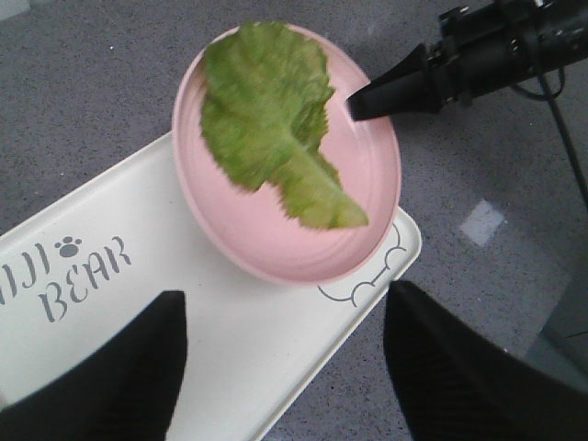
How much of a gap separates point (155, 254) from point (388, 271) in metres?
0.228

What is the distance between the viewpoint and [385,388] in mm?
410

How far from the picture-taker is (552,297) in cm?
49.4

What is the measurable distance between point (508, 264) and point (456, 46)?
0.884ft

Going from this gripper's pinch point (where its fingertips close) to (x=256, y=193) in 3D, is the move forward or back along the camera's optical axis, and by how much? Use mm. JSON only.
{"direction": "forward", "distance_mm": 215}

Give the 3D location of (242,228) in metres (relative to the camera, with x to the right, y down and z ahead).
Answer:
(-0.029, 0.020, 0.322)

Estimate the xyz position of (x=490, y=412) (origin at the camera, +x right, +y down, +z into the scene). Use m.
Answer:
(0.030, 0.031, 0.066)

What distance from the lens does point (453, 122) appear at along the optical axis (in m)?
0.583

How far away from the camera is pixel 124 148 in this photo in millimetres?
465

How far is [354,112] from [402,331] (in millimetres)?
309

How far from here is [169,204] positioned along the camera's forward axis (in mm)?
442

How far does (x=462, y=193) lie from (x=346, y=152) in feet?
0.679

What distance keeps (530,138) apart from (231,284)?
444 mm

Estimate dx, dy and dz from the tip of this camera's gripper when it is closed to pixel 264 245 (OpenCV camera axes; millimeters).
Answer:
(-14, 3, 208)

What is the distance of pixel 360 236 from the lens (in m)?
0.366

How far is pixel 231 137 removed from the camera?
0.324 meters

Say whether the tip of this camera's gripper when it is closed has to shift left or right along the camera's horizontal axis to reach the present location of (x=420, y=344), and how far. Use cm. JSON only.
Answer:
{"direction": "right", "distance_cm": 2.8}

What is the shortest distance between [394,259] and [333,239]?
0.138m

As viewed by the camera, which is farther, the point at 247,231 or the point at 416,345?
the point at 247,231

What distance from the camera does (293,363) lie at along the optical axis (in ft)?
1.305

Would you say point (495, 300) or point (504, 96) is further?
point (504, 96)

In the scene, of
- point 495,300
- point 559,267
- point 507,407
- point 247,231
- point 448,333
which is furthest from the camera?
point 559,267

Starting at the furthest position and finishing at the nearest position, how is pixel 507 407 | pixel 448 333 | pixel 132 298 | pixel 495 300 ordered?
pixel 495 300
pixel 132 298
pixel 448 333
pixel 507 407

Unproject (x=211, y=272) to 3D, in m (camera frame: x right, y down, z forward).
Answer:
(-0.066, 0.067, 0.421)

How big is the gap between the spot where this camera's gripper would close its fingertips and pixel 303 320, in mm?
309

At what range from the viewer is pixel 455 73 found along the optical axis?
343 mm

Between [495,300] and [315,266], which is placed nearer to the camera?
[315,266]
